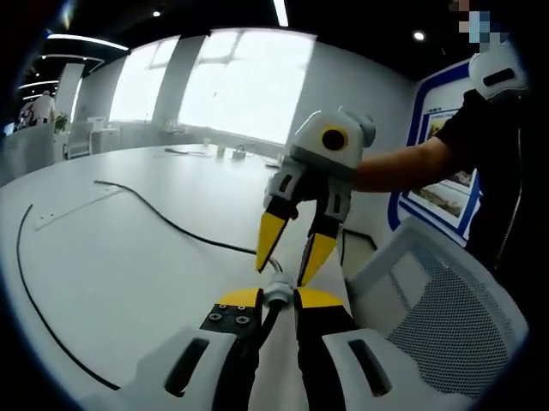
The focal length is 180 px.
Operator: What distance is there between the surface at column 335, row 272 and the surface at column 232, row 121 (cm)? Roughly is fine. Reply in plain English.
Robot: They're about 247 cm apart.
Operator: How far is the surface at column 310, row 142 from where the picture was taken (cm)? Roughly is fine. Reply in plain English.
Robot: Around 17 cm.
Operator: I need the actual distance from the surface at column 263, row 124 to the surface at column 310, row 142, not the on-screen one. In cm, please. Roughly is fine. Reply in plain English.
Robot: Around 230 cm.
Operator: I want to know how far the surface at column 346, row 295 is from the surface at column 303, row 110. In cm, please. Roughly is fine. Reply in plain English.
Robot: That's roughly 225 cm.
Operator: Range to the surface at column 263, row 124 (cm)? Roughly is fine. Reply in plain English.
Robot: Its depth is about 222 cm.
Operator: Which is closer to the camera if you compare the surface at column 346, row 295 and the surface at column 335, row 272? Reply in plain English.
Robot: The surface at column 346, row 295.
